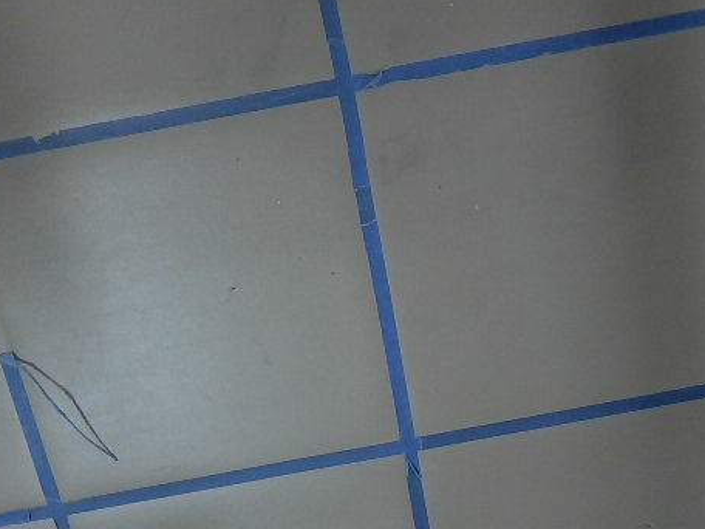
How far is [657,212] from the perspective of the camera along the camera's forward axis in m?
0.45

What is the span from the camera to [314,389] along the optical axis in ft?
1.56

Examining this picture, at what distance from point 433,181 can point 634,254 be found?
5.48 inches

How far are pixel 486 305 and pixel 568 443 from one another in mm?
115

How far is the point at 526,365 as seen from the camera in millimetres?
473

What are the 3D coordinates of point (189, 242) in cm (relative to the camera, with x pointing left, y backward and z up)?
(10.2, -45.7, 1.4)

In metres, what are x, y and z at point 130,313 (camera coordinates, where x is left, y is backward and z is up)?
(0.142, -0.466, -0.031)

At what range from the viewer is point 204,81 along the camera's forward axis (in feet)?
1.44

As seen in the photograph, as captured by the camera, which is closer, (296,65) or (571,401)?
(296,65)

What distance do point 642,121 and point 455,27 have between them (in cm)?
12.9

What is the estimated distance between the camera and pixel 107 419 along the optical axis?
1.572 ft

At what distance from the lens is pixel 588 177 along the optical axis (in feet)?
1.48

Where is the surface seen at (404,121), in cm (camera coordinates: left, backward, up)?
(-3.2, -44.4, 8.7)

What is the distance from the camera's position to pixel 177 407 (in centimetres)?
47.8

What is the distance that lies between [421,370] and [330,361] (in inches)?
2.40

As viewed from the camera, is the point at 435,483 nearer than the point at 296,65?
No

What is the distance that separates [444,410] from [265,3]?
27.9cm

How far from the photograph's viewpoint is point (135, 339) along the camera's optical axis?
0.47 m

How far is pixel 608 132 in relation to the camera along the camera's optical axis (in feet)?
1.46

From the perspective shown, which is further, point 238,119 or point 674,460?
point 674,460

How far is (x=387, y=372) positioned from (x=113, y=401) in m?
0.18
